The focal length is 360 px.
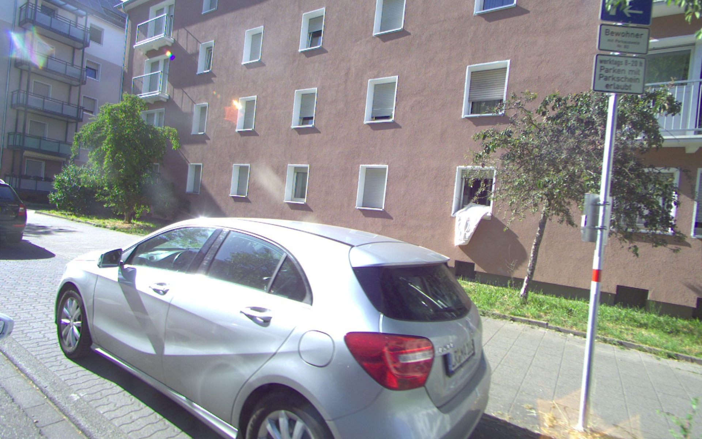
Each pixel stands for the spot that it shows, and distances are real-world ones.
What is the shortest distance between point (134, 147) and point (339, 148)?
28.9 feet

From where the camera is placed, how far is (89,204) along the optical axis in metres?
19.6

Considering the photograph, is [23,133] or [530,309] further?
[23,133]

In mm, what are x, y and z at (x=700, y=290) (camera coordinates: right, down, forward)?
(7205, 1211, 7466)

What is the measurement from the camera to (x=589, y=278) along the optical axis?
28.0 ft

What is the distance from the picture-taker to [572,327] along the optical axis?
6.07 metres

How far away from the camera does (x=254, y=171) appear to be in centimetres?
1496

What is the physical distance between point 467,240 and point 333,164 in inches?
212

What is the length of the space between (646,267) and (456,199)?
14.9 ft

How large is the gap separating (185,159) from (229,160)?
11.0ft

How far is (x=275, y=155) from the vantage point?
14.3 metres

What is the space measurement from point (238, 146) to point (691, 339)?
15.1m

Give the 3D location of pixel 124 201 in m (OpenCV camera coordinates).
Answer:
(-9.78, -1.14, 15.49)

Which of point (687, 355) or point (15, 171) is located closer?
point (687, 355)

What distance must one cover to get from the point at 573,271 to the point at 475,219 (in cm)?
260

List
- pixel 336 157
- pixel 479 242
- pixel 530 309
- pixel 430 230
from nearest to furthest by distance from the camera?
1. pixel 530 309
2. pixel 479 242
3. pixel 430 230
4. pixel 336 157

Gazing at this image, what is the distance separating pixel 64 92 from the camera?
28.1 meters

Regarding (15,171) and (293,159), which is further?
(15,171)

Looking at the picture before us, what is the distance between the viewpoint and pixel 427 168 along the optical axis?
10.8 m

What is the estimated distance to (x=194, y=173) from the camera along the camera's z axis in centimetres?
1777

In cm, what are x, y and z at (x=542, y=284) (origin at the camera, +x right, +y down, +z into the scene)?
(485, 135, 922)

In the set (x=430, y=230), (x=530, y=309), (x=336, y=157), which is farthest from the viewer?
(x=336, y=157)

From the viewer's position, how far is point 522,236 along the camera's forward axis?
932 cm
